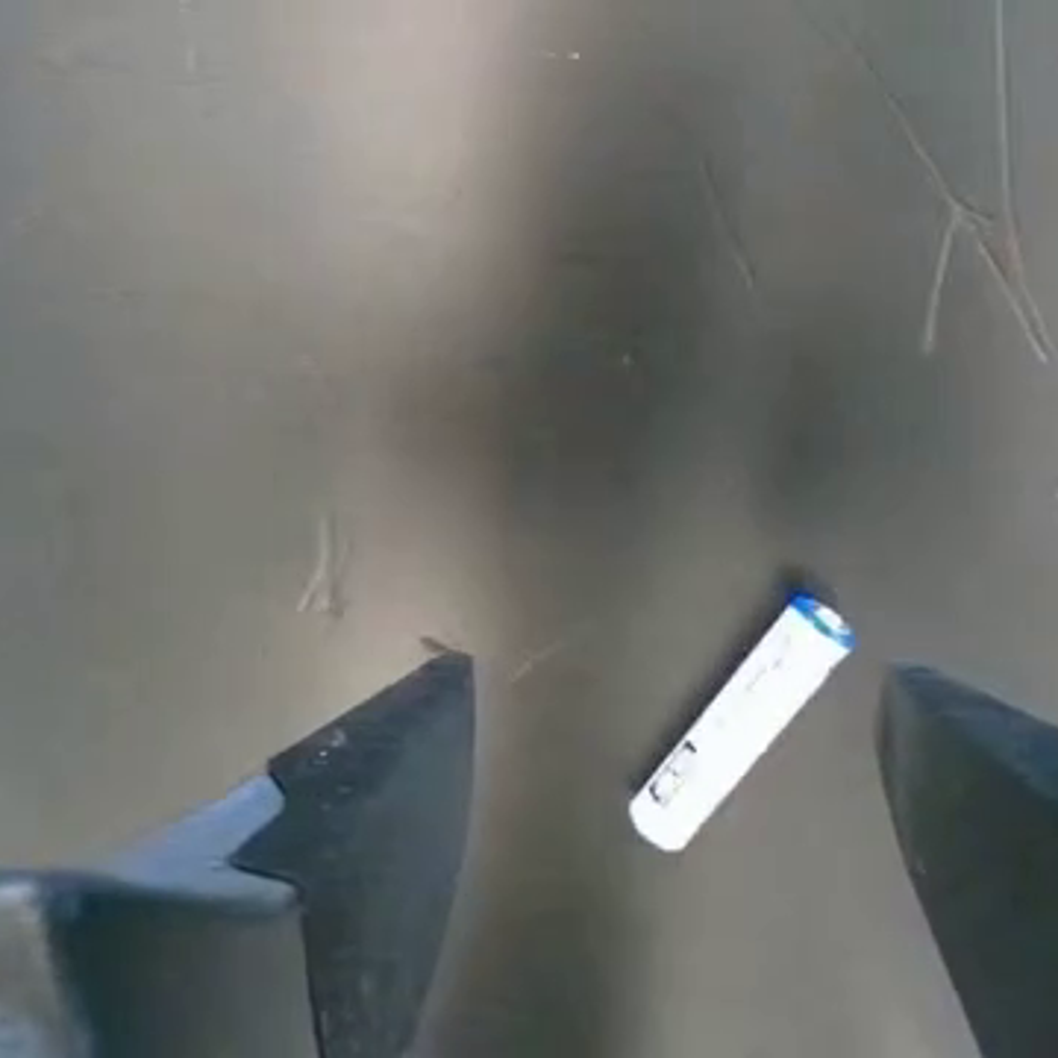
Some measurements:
Looking at the picture, what's the actual width of the silvery-white battery @ (739, 724)?
roughly 1 cm
Camera-to-silvery-white battery @ (739, 724) range?
roughly 14 cm
What's the physical length of the silvery-white battery @ (739, 724)?
roughly 5 cm
